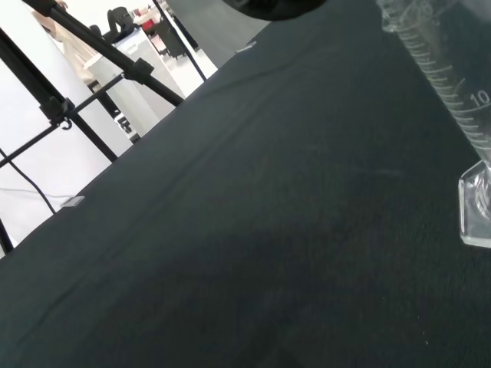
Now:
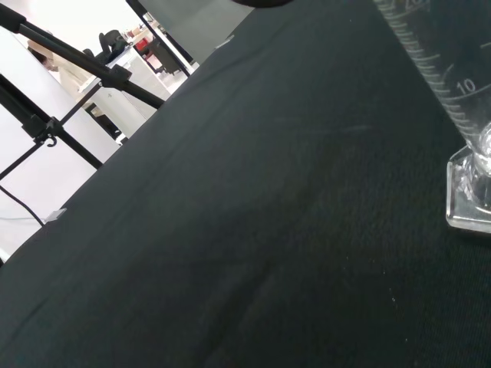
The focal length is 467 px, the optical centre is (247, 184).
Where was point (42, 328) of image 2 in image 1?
[71, 317]
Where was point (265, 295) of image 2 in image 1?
[304, 321]
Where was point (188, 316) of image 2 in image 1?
[227, 328]
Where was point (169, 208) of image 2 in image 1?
[198, 217]
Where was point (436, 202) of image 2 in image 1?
[467, 260]
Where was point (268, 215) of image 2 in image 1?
[304, 243]
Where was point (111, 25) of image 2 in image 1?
[119, 2]
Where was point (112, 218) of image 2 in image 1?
[136, 216]
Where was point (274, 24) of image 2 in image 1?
[299, 40]
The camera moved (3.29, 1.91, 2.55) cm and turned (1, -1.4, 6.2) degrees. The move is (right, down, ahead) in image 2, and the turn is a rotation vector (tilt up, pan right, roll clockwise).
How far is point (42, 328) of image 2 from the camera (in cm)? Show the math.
Same point in image 1: (71, 317)
Lens distortion: small
Without the rotation = (71, 317) rotated by (-1, 1.4, -6.2) degrees = (99, 342)
Disparity in x = 99 − 42 = 57 px
Pixels from centre = 99 − 247 = -148 px
Depth = (focal length × move right − pixels from centre × move ahead) ÷ disparity = (467 × 3.29 − (-148) × 2.55) ÷ 57 = (1536.43 − (-377.4)) ÷ 57 = 1913.83 ÷ 57 = 33.6 cm
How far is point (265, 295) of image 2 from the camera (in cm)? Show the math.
Same point in image 1: (304, 321)
Lens distortion: small
Without the rotation = (304, 321) rotated by (-1, 1.4, -6.2) degrees = (331, 323)
Disparity in x = 331 − 265 = 66 px
Pixels from centre = 331 − 247 = 84 px
Depth = (focal length × move right − pixels from centre × move ahead) ÷ disparity = (467 × 3.29 − 84 × 2.55) ÷ 66 = (1536.43 − 214.2) ÷ 66 = 1322.23 ÷ 66 = 20.0 cm
